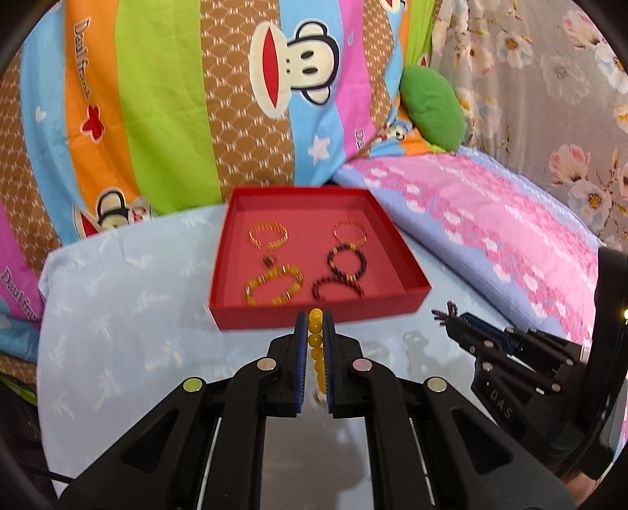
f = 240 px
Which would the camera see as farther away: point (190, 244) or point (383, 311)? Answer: point (190, 244)
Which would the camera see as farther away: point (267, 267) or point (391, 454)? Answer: point (267, 267)
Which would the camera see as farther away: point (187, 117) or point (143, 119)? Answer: point (187, 117)
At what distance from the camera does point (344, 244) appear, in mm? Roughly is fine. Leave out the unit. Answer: 366
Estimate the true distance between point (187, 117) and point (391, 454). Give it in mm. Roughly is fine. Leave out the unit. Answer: 427
